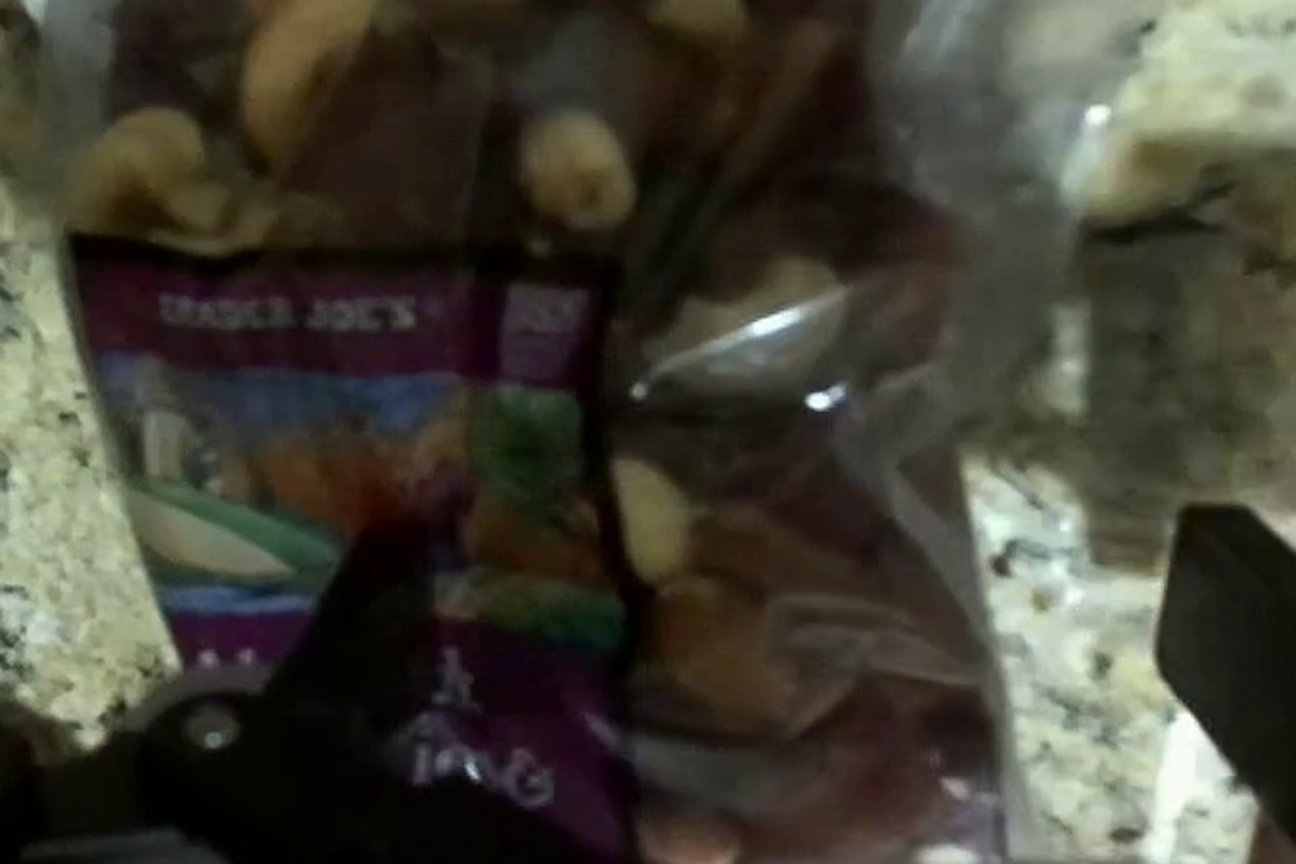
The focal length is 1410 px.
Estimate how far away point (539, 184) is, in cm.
15.1
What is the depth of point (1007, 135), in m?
0.163
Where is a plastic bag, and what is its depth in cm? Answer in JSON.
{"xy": [570, 123], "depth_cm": 15.0}
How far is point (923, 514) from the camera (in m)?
0.151
